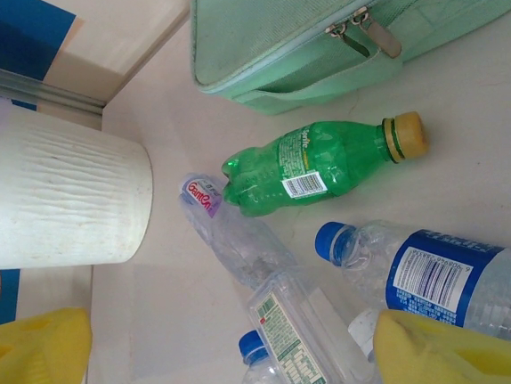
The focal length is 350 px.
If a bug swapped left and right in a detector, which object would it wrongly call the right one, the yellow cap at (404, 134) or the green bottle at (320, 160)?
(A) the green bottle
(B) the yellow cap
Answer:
A
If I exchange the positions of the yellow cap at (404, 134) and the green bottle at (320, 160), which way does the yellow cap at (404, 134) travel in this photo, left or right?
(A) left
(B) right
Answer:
A
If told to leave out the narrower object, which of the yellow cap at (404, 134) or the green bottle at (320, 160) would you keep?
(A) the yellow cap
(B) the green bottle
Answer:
B
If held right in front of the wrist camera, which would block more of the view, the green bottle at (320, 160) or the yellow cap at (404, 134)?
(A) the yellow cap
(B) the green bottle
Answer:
B
